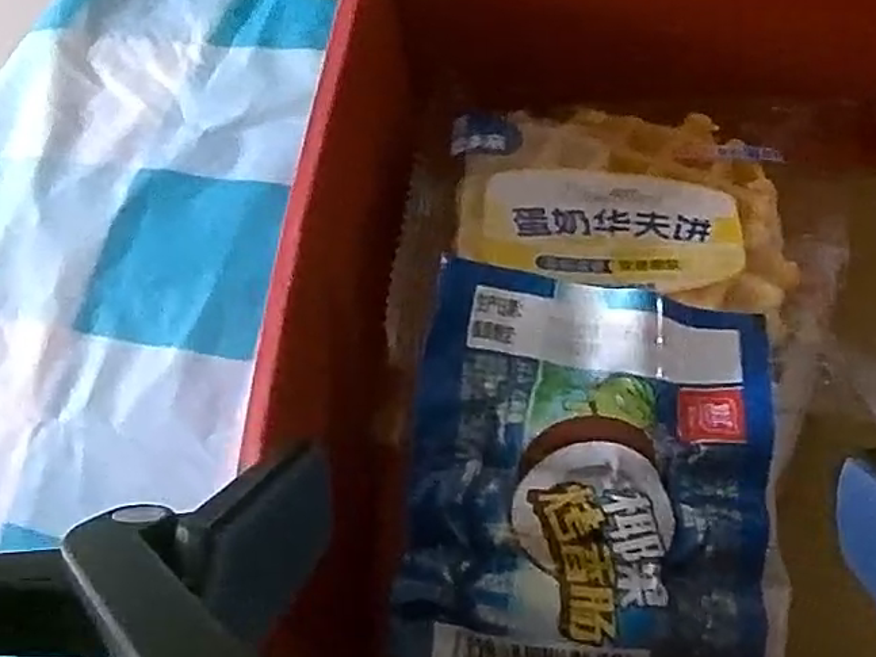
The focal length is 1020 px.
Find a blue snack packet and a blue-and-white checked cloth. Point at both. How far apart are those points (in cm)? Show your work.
Blue snack packet: at (589, 579), depth ≈ 17.4 cm
Blue-and-white checked cloth: at (48, 346), depth ≈ 24.7 cm
Gap across the image ≈ 15.0 cm
Depth gap = 24.7 − 17.4 = 7.3 cm
Total distance = √(gap across the image² + depth gap²) = √(15.0² + 7.3²) = 16.7 cm
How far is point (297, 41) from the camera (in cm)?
31.7
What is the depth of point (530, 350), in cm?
19.4
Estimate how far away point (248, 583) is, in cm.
10.7
